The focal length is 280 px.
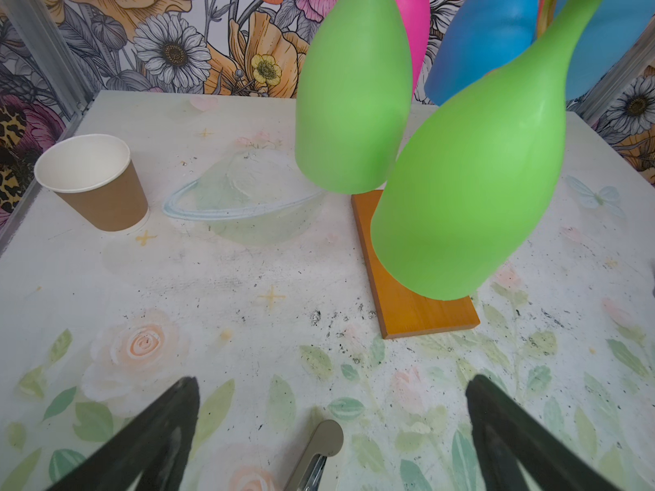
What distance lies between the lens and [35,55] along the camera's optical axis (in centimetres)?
45.9

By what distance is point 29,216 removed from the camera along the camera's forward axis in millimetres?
367

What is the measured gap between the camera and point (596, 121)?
0.71 meters

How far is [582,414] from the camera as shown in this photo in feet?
1.01

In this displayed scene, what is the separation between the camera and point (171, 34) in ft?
1.62

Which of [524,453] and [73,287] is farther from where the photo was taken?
[73,287]

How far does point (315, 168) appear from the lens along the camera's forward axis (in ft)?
0.65

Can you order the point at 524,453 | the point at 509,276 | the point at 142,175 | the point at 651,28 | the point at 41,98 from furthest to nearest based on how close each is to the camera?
the point at 651,28
the point at 41,98
the point at 142,175
the point at 509,276
the point at 524,453

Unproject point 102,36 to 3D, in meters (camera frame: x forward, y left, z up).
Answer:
(0.485, 0.397, 0.346)

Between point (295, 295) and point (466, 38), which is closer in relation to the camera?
point (466, 38)

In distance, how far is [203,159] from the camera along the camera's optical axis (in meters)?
0.46

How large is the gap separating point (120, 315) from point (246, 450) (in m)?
0.19

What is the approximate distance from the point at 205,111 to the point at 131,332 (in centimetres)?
39.8

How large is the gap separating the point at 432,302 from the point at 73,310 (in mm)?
409

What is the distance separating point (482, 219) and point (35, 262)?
469 mm

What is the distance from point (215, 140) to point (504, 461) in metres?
0.53

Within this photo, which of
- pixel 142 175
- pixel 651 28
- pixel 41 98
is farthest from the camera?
pixel 651 28

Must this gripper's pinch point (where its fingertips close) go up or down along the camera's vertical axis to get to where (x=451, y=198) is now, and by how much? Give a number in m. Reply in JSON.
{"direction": "up", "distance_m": 0.067}

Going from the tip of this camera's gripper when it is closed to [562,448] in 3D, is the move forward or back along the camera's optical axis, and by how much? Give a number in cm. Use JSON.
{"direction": "back", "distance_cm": 3.0}

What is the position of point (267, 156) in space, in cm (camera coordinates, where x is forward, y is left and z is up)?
(48.0, 10.5, 14.5)

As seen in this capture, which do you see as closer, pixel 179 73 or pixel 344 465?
pixel 344 465

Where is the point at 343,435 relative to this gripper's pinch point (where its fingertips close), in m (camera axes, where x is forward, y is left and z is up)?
(0.158, -0.013, -0.112)

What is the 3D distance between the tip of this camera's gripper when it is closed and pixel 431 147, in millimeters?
102

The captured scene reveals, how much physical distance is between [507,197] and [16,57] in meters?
0.69

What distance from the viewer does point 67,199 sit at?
30.1 centimetres

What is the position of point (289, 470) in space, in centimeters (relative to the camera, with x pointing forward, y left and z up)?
(25.8, 3.4, -19.0)

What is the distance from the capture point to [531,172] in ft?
0.35
